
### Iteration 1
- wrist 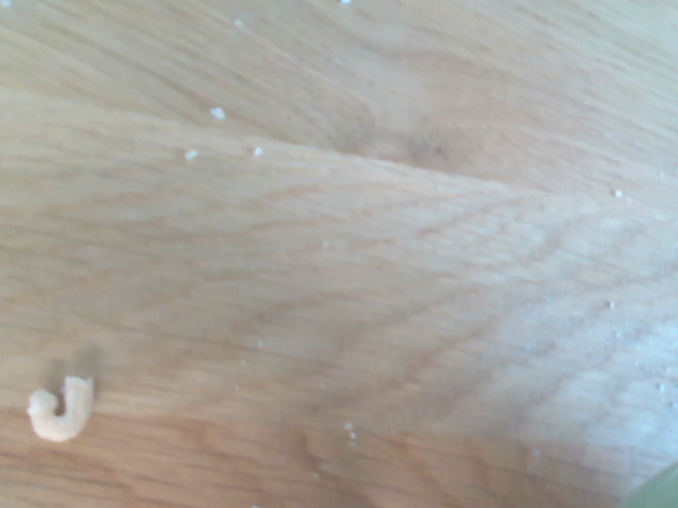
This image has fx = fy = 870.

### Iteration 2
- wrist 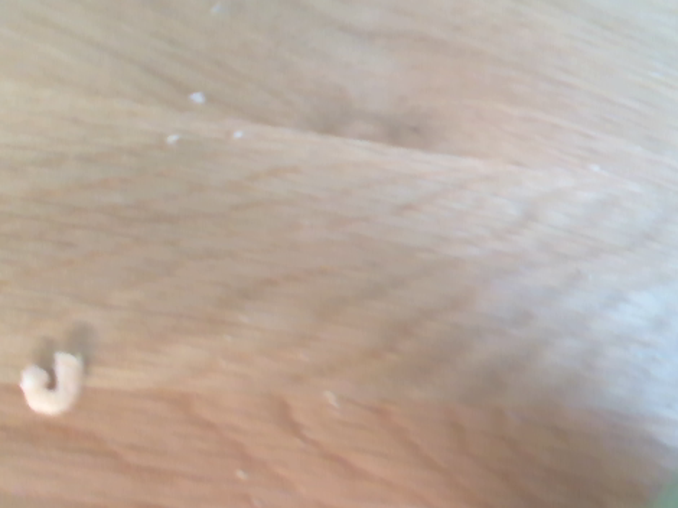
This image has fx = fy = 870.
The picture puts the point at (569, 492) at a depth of 16.9 centimetres.
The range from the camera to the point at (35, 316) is 14.4 centimetres.
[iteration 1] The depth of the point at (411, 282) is 16.1 centimetres.
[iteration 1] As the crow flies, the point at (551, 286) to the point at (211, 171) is 7.0 centimetres.

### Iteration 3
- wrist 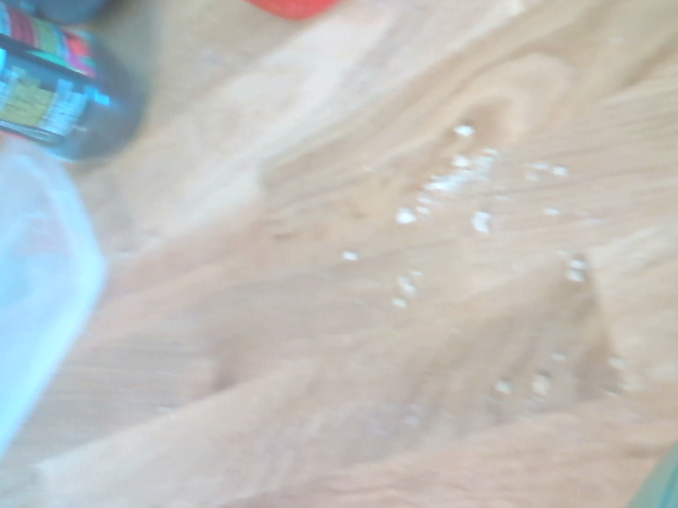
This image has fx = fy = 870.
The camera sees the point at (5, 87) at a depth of 44.2 centimetres.
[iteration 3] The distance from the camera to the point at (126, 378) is 47.1 centimetres.

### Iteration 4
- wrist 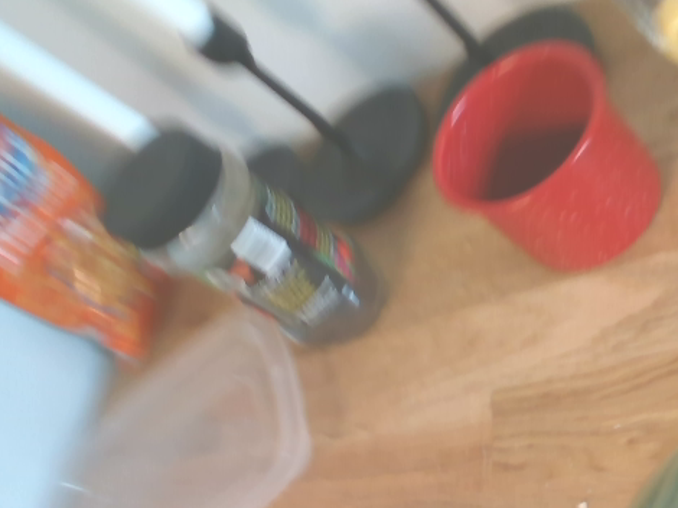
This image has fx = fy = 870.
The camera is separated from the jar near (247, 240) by 45.2 centimetres.

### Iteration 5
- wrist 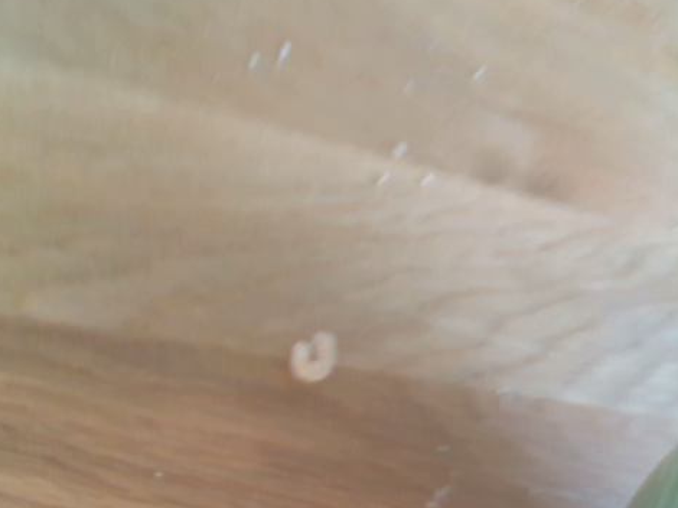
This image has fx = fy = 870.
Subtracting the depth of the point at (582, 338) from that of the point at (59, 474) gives -6.0 centimetres.
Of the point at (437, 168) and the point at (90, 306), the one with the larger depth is the point at (437, 168).
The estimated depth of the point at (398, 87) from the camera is 20.6 centimetres.
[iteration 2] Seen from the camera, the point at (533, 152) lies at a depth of 18.4 centimetres.
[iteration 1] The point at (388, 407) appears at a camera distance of 15.3 centimetres.
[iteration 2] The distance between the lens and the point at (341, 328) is 16.1 centimetres.
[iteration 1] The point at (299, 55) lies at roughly 16.4 centimetres from the camera.
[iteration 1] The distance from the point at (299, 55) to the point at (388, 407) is 6.7 centimetres.
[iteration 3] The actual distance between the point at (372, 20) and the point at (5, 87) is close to 18.5 centimetres.
